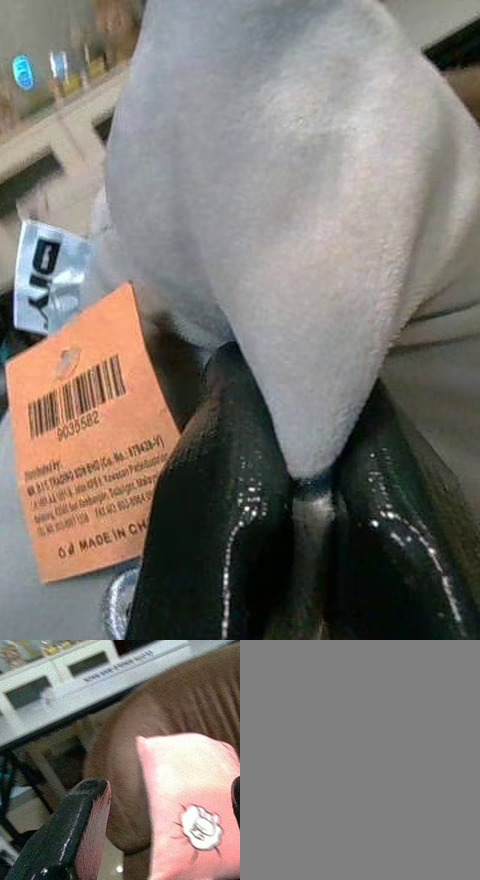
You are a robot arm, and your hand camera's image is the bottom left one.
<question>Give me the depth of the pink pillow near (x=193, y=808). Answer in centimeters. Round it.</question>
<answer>Approximately 47 centimeters.</answer>
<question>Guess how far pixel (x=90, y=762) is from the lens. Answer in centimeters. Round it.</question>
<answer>Approximately 68 centimeters.</answer>
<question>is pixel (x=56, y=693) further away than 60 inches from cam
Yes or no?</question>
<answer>No.</answer>
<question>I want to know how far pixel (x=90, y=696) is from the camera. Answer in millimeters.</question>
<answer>Approximately 929 millimeters.</answer>
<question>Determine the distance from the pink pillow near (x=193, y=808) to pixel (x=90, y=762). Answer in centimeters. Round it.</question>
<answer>Approximately 31 centimeters.</answer>
